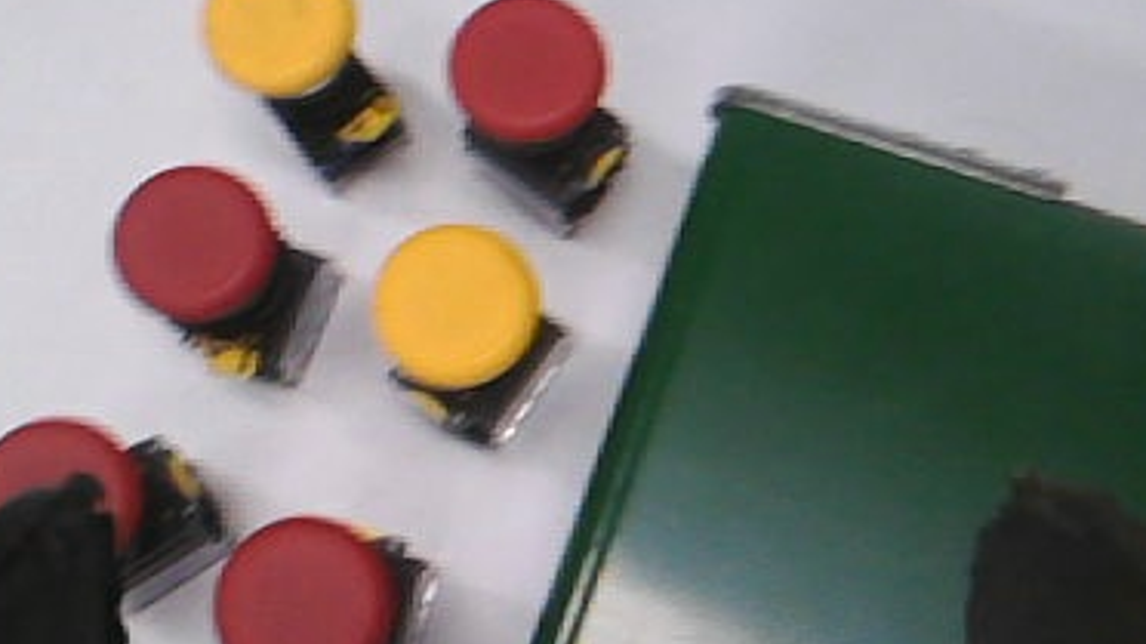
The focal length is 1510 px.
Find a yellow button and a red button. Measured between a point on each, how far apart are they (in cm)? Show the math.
Yellow button: at (278, 10), depth ≈ 36.2 cm
Red button: at (306, 599), depth ≈ 32.0 cm
Offset across the image ≈ 13.1 cm
Depth offset = 36.2 - 32.0 = 4.2 cm
Total distance = √(offset across the image² + depth offset²) = √(13.1² + 4.2²) = 13.8 cm
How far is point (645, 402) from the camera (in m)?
0.334
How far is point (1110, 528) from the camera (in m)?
0.096
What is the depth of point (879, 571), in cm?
31.8
